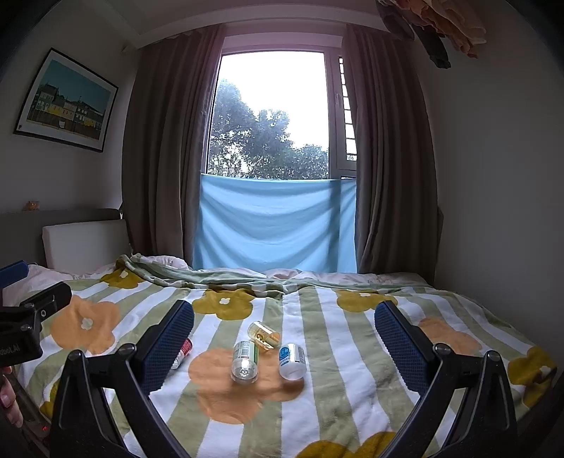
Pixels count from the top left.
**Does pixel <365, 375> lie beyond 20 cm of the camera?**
Yep.

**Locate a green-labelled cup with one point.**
<244, 362>

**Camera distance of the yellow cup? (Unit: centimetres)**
Approximately 49.9 cm.

